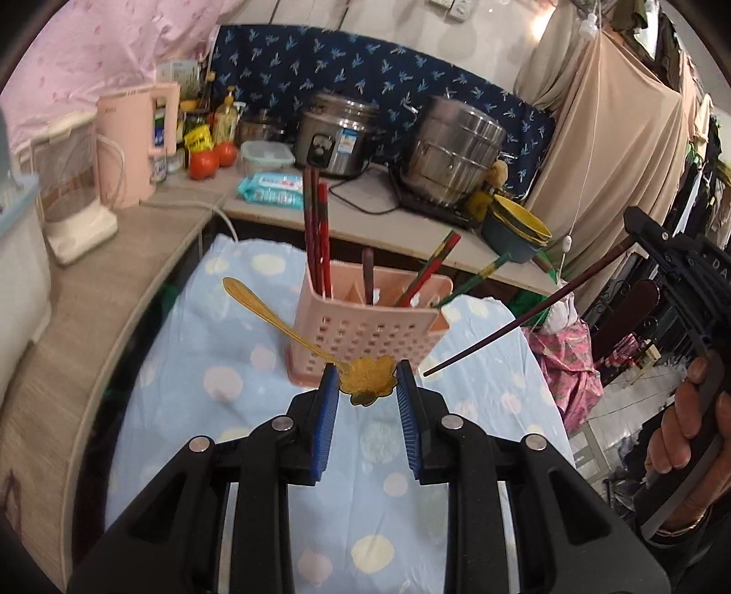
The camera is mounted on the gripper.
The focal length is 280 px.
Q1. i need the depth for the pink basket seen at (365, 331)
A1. Around 28.1 centimetres.

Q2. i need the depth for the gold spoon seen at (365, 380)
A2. Around 12.4 centimetres.

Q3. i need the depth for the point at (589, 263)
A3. Around 107.1 centimetres.

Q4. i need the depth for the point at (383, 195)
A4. Around 84.6 centimetres.

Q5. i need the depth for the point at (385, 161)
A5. Around 108.5 centimetres.

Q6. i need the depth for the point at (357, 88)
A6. Around 83.2 centimetres.

